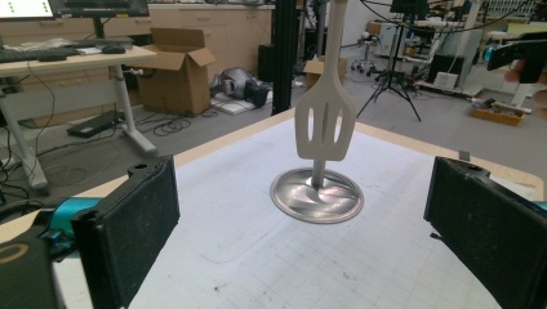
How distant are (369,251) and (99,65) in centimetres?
146.1

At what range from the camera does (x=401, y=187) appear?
479 millimetres

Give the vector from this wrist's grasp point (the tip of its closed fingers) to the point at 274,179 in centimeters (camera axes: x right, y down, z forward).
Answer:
(-0.9, 3.6, 37.1)

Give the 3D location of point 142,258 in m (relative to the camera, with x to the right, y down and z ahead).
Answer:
(-0.032, 0.025, 0.068)

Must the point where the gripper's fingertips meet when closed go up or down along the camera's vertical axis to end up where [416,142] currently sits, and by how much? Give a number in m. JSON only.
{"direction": "up", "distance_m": 0.037}

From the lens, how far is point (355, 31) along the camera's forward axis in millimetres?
4261

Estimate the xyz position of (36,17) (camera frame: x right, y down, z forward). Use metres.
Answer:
(-1.194, -0.692, 1.402)

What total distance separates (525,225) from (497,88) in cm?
443.7

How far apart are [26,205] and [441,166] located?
1.768 meters

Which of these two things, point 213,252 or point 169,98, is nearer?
point 213,252

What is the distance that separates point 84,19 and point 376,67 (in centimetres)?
335.9

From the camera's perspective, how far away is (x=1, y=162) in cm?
159.4

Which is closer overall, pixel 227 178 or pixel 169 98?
pixel 227 178

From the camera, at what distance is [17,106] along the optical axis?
1511mm

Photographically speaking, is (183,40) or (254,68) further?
(254,68)

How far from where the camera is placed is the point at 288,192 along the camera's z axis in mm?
448

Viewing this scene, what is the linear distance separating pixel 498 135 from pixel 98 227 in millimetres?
2887

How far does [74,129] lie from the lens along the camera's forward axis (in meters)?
2.019

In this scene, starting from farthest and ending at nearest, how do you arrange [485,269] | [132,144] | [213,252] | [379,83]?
[379,83], [132,144], [213,252], [485,269]

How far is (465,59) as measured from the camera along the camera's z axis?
316.3 centimetres

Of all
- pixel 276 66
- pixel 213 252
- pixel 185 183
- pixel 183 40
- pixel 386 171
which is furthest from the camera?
pixel 183 40

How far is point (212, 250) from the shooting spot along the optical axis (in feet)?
1.138

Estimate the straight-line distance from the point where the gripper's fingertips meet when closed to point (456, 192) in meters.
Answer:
0.054

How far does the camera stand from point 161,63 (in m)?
2.136

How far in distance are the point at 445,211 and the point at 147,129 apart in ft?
7.567

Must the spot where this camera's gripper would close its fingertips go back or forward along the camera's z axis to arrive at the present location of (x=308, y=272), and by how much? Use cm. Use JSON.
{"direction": "forward", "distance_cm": 21.0}

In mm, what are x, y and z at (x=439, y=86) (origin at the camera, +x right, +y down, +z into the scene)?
(1929, -789, 3244)
